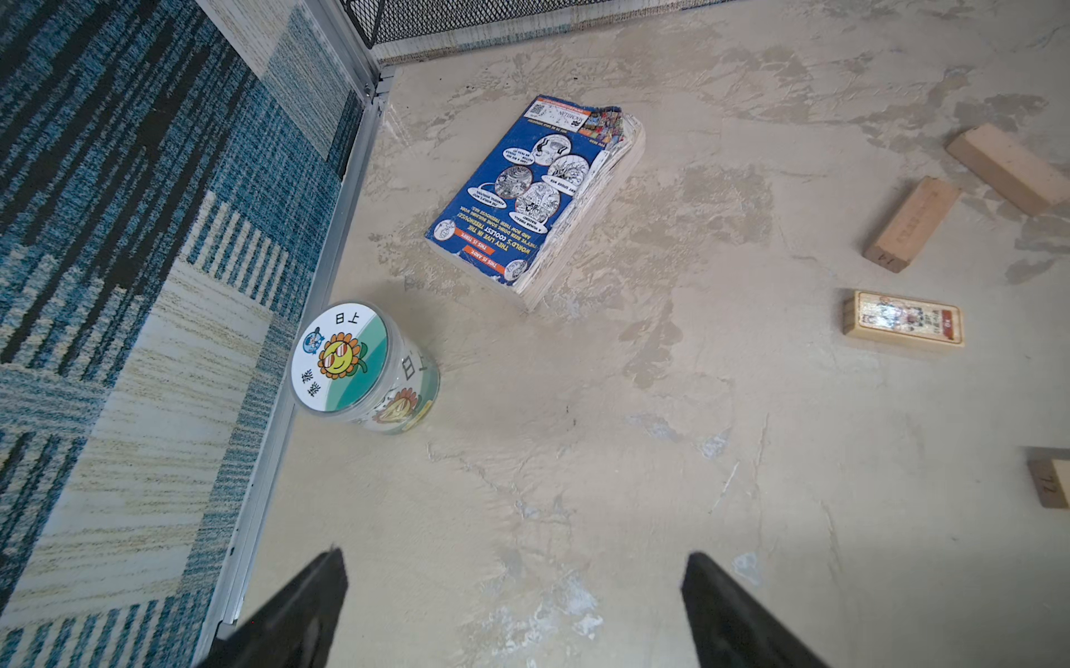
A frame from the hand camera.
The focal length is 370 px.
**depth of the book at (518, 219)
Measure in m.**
0.344 meters

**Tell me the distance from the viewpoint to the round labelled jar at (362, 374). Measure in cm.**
25.5 centimeters

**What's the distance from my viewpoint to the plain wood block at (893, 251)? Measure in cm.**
27.5 centimeters

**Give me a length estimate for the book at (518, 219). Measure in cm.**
20.1 centimeters

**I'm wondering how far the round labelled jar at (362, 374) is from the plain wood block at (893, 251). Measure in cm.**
39.1 centimeters

